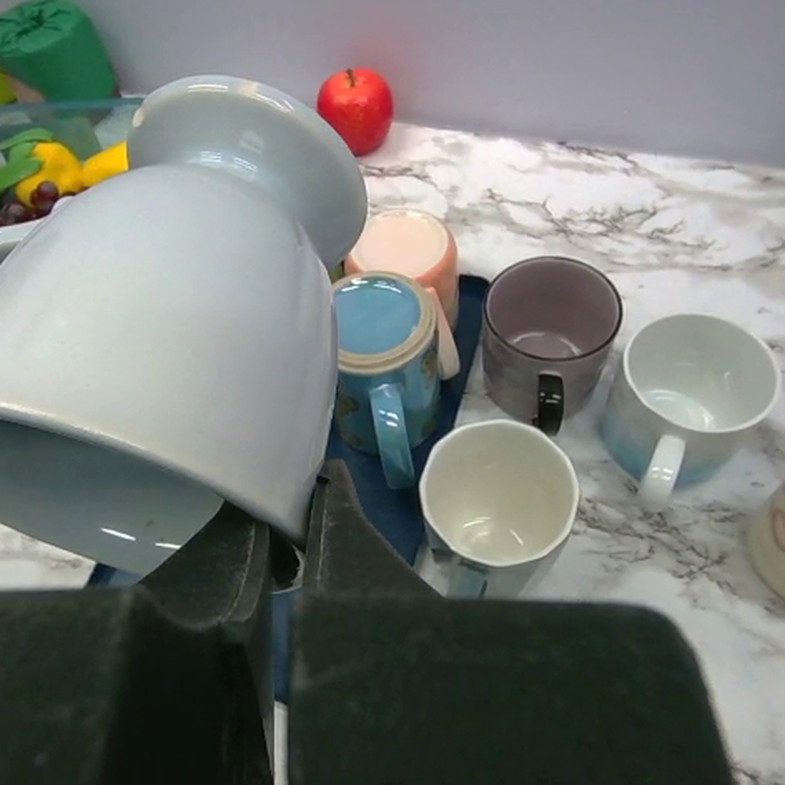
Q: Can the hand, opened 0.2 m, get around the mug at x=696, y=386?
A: Yes
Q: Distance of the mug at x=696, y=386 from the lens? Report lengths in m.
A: Estimated at 0.432 m.
